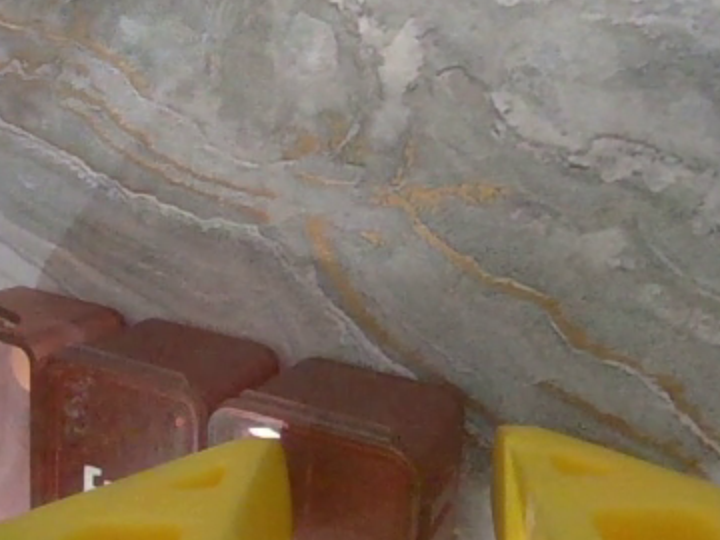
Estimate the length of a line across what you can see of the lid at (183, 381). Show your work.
Actual size ≈ 3.5 cm
Endpoints: (32, 434), (270, 352)
Size in pixels = √((270 - 32)² + (434 - 352)²) = 252 px
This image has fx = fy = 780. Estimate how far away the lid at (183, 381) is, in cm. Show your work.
Depth = focal length × actual size / size in pixels = 780 × 3.5 / 252 = 10.8 cm
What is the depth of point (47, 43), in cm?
13.0
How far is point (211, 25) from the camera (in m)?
0.117
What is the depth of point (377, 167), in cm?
10.9
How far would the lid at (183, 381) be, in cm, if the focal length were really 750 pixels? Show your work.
Depth = focal length × actual size / size in pixels = 750 × 3.5 / 252 = 10.4 cm
